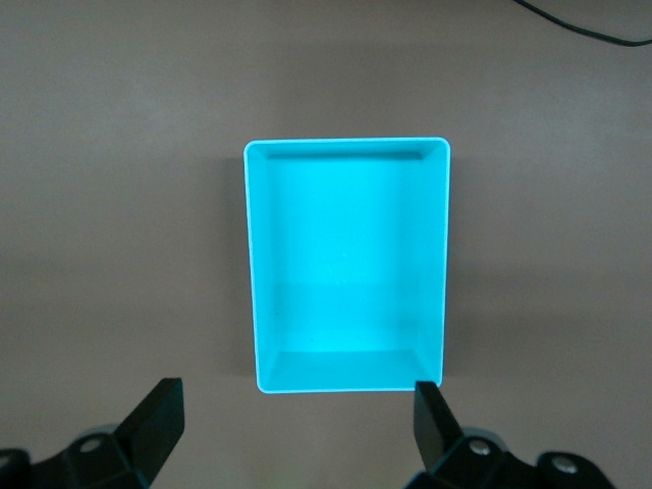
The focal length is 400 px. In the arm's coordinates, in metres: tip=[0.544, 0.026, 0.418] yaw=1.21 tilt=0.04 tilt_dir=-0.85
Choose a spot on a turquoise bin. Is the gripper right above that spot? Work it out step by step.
Turquoise bin: at (347, 214)
Where the gripper would land: (323, 244)
Offset right in the image ≈ 0.035 m
Offset up in the image ≈ 0.043 m
Image right, in the arm's axes = (cos(yaw), sin(yaw)) = (cos(1.21), sin(1.21)) = (0.353, 0.936)
Image up, in the arm's axes = (-sin(yaw), cos(yaw)) = (-0.936, 0.353)
Move = offset right · image right + offset up · image up = 0.035 · (0.353, 0.936) + 0.043 · (-0.936, 0.353) = (-0.028, 0.048) m
Target = tip + move = (0.544, 0.026) + (-0.028, 0.048) = (0.516, 0.074) m
Distance to move = √((-0.028)² + 0.048²) = 0.056 m
Lined up (within 0.02 m)? 0.056 ≥ 0.02, so no
